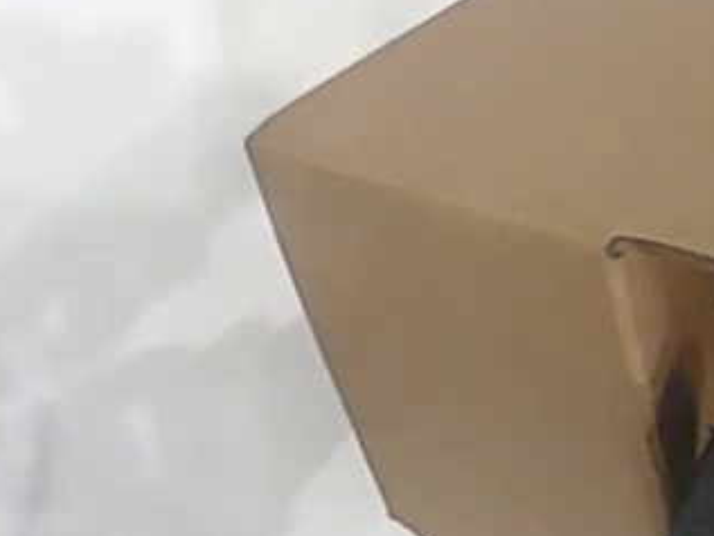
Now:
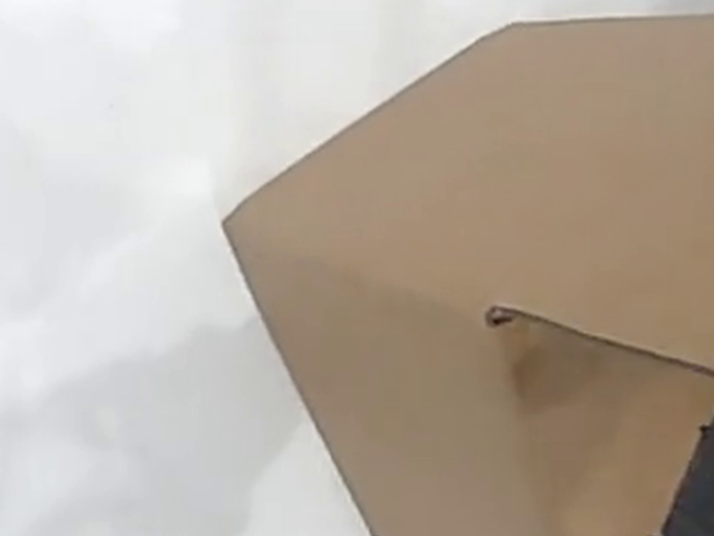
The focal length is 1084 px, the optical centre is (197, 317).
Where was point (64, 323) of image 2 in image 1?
[57, 265]
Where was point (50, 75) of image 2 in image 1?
out of view
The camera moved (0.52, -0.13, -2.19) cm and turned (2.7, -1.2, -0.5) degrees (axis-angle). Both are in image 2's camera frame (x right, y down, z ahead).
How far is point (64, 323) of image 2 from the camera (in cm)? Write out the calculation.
In image 1: (57, 265)
Lens distortion: small
With the camera's turn undone = (57, 265) rotated by (-2.7, 1.2, 0.5) degrees = (80, 315)
Parallax in x = 80 − 64 = 16 px
Pixels from centre = 80 − 197 = -117 px
Depth = (focal length × move right − pixels from centre × move ahead) / parallax = (1084 × 0.52 − (-117) × (-2.19)) / 16 = (563.68 − 256.23) / 16 = 307.45 / 16 = 19.2 cm
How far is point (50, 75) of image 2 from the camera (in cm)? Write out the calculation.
In image 1: out of view, so can't triangulate
Depth by eye ≈ 18.0 cm
